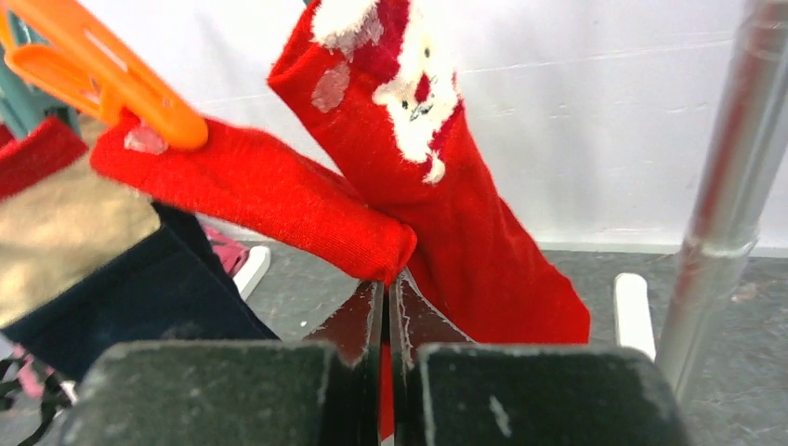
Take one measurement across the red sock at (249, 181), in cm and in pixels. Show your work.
Real size ≈ 9.5 cm
Edges: (113, 127), (413, 246)
Apparent size = √((413 - 113)² + (246 - 127)²) = 323 px
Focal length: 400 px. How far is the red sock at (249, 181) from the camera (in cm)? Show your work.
Distance from the camera = focal length × real size / apparent size = 400 × 9.5 / 323 = 11.8 cm
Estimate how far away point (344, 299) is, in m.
0.54
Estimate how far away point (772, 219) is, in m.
0.45
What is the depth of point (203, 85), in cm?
54.4
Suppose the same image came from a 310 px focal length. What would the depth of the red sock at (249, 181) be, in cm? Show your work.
Distance from the camera = focal length × real size / apparent size = 310 × 9.5 / 323 = 9.1 cm
